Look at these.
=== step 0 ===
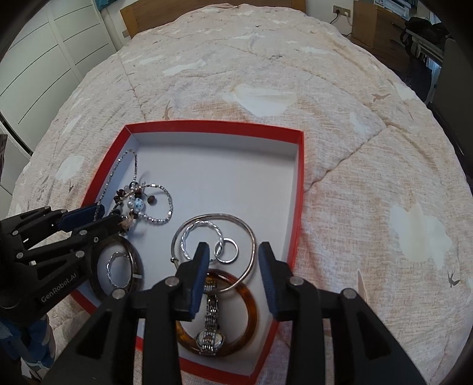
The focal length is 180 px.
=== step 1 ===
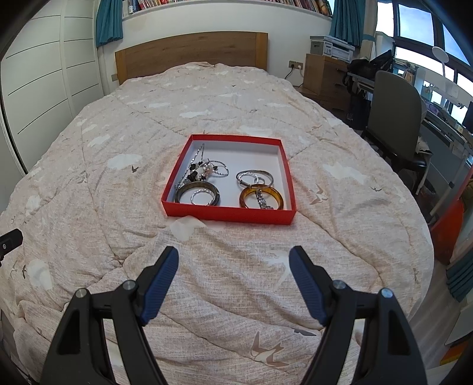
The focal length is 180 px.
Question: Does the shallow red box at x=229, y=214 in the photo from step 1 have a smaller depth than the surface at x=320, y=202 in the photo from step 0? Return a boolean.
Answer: false

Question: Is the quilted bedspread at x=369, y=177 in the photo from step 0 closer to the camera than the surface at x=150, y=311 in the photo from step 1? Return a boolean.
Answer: false

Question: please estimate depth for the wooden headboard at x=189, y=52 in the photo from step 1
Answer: about 129 cm

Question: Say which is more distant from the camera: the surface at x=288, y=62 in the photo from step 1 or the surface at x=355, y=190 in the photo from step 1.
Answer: the surface at x=288, y=62 in the photo from step 1

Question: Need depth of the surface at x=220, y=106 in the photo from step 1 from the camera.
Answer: about 67 cm

